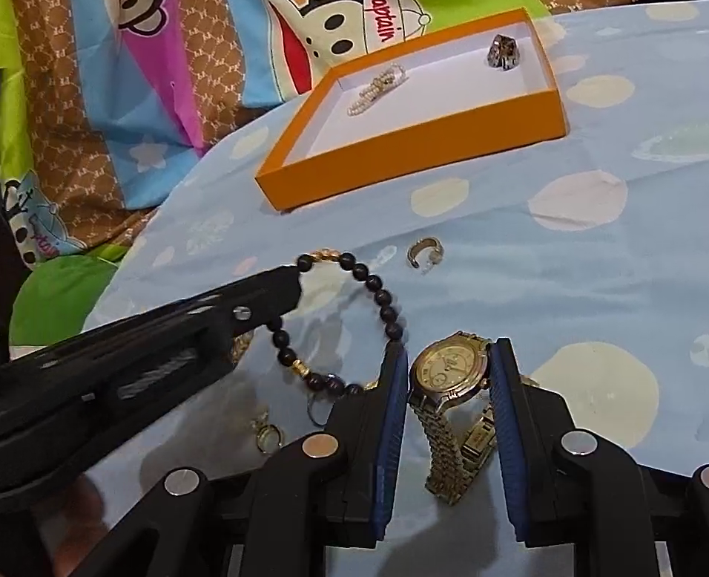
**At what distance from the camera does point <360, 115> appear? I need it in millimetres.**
389 millimetres.

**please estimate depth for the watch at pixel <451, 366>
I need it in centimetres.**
12.0 centimetres.

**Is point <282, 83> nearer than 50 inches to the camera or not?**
Yes.

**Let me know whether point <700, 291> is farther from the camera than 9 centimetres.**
Yes.

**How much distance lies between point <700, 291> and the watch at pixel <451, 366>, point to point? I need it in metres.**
0.103 metres.

